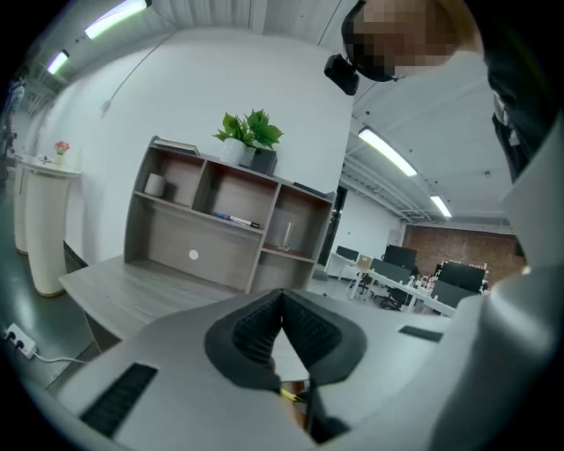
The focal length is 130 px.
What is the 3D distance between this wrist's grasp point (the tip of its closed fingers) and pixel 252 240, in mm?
532

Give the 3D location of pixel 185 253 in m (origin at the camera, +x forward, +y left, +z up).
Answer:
(0.568, 0.471, -0.143)

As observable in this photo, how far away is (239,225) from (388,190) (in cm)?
369.0

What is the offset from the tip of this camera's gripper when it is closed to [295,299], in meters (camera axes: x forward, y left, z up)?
(-0.021, -0.003, -0.002)

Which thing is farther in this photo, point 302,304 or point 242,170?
point 242,170

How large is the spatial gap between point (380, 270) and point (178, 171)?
2.93m

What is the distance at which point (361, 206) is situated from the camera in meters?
3.54

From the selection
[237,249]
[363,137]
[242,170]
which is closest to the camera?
[242,170]

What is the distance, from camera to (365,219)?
3.58 meters

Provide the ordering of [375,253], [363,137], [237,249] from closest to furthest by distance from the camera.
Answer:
1. [237,249]
2. [363,137]
3. [375,253]

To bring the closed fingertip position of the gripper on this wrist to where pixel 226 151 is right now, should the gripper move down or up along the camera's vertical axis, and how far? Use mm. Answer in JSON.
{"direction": "up", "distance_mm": 339}

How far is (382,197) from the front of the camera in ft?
11.07

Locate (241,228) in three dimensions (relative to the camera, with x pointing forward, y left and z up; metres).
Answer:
(0.601, 0.184, -0.019)

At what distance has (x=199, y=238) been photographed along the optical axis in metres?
0.58

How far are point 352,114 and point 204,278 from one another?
2431mm

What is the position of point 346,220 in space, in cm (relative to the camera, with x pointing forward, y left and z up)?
(347.4, -184.0, 10.7)

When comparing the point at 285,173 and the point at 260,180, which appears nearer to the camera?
the point at 260,180

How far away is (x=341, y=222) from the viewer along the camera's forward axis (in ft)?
11.31

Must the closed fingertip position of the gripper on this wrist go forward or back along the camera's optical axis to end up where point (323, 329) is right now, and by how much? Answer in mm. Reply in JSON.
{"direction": "back", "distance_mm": 50}

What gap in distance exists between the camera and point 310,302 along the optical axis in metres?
0.08

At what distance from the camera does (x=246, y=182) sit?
1.984ft

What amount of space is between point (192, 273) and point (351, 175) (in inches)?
143.31

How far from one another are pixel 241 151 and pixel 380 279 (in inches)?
103.25

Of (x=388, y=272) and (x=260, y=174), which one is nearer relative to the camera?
(x=260, y=174)

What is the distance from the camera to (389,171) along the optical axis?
2.21m

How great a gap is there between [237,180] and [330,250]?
11.209ft

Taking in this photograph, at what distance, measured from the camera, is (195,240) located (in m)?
0.57
